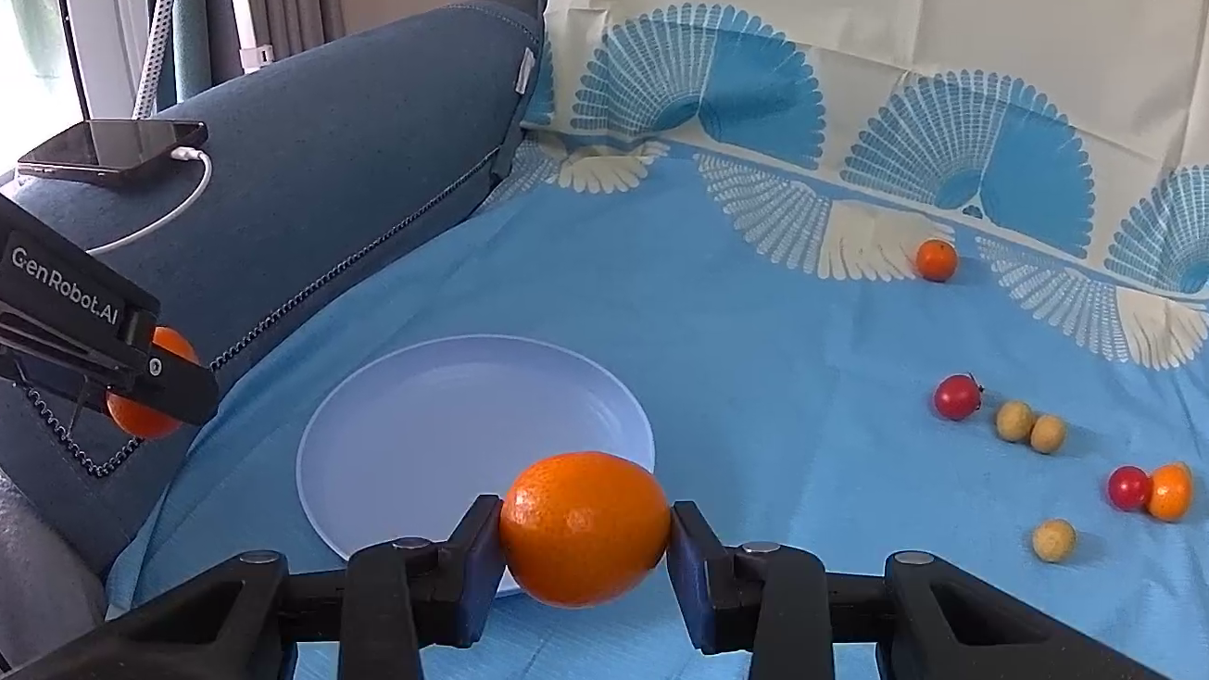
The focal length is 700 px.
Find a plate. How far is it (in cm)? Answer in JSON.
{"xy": [434, 427], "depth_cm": 39.5}
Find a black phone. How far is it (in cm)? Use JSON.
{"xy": [94, 151], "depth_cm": 34.9}
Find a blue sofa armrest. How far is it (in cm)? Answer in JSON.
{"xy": [330, 147], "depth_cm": 46.0}
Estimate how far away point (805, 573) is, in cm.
8.9
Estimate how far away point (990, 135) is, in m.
0.559
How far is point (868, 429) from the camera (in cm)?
40.7
